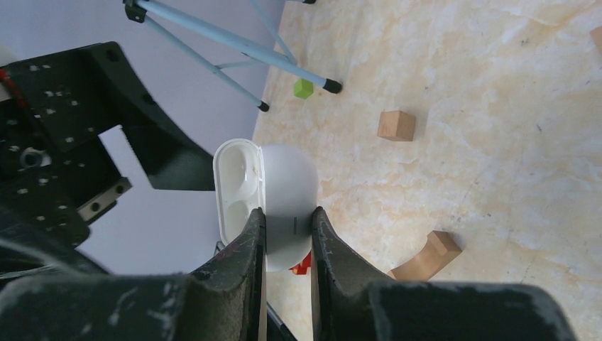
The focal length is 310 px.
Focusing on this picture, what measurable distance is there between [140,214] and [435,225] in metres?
0.632

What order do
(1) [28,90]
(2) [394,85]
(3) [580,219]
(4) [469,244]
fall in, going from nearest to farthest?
(1) [28,90]
(3) [580,219]
(4) [469,244]
(2) [394,85]

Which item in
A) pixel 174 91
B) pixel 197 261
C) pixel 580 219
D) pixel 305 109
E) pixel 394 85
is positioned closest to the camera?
pixel 580 219

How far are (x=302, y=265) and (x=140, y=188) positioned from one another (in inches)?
17.02

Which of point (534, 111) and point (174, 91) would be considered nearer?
point (534, 111)

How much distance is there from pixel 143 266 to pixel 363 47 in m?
0.679

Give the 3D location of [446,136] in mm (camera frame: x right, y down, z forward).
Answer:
(156, -39, 328)

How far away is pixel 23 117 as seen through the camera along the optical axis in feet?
0.546

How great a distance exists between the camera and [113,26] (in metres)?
0.590

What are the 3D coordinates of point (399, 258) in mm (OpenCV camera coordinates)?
(113, 99, 352)

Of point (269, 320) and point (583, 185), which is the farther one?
point (583, 185)

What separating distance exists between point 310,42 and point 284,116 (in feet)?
0.496

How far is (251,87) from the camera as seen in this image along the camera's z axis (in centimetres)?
76.0

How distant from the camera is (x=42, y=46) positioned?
1.773ft

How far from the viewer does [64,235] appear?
0.174m

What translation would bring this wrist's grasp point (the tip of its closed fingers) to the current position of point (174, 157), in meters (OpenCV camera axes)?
(-0.078, -0.030, 0.049)

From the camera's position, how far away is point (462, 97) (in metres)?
0.319

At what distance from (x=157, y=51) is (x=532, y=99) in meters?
0.653

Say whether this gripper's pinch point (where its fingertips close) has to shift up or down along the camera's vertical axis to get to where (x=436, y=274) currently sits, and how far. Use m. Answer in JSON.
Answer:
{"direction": "down", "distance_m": 0.084}

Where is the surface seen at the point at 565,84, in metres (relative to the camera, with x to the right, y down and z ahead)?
(0.216, -0.072, 0.248)

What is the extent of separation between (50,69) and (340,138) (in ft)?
1.193

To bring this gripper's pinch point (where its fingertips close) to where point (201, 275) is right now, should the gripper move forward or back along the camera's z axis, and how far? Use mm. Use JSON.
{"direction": "back", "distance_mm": 77}

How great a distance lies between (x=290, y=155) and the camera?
13.0 cm

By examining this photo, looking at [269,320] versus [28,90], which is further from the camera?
[28,90]

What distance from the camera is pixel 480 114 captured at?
302 mm

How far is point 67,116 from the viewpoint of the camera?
0.581 ft

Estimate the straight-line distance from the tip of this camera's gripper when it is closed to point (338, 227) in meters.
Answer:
0.308
